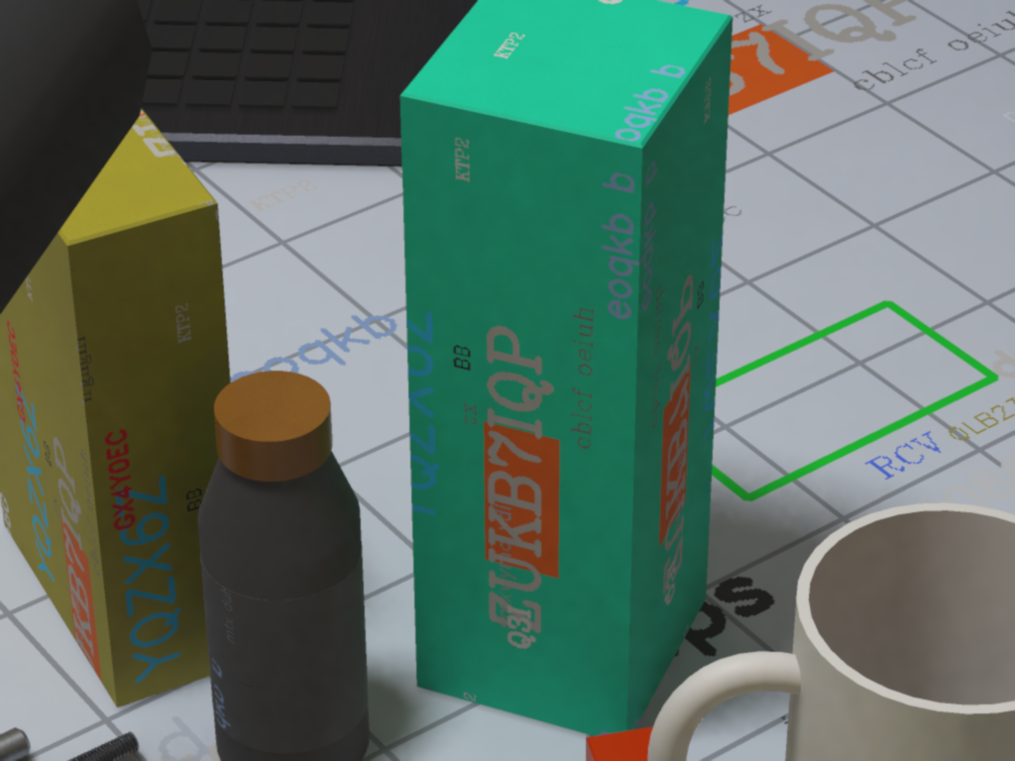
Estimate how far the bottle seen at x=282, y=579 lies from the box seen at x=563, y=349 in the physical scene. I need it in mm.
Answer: 95 mm
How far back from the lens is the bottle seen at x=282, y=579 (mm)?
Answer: 812 mm
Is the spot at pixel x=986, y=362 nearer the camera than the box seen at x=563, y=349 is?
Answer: No
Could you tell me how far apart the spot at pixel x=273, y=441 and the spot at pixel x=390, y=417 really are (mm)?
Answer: 201 mm
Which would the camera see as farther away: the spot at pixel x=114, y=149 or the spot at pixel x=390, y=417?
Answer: The spot at pixel x=390, y=417
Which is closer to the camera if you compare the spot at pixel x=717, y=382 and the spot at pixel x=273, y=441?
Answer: The spot at pixel x=273, y=441
